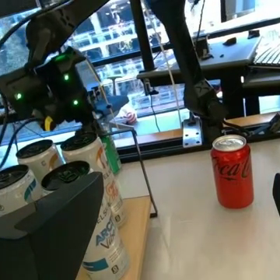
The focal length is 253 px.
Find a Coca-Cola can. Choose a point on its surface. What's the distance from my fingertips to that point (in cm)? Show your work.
Where the fingertips would meet: pixel (181, 186), depth ≈ 11.0 cm
Coca-Cola can: pixel (231, 171), depth ≈ 40.8 cm
Ahead = object depth - fingertip depth = 40.8 - 11.0 = 29.8 cm
Right of the fingertips ≈ 10.9 cm
Down from the fingertips ≈ 2.8 cm
Total distance = √(ahead² + right² + down²) = √(29.8² + 10.9² + 2.8²) = 31.9 cm
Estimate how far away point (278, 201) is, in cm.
10.0
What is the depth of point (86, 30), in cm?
306.5
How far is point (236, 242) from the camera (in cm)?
38.7
